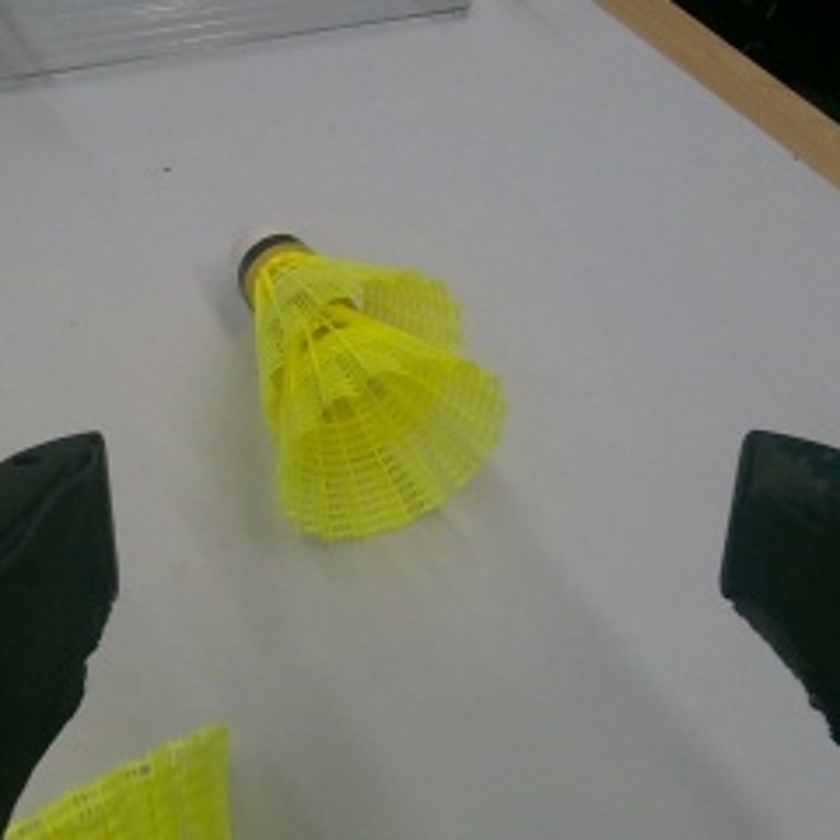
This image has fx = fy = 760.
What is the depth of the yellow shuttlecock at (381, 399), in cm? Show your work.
Real size ≈ 7.6 cm
Opposite edges: (355, 265), (405, 523)
Apparent size = √((405 − 355)² + (523 − 265)²) = 263 px
Depth = focal length × real size / apparent size = 760 × 7.6 / 263 = 22.0 cm
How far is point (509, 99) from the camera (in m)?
0.363
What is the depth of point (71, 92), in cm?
31.1
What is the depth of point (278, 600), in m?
0.204
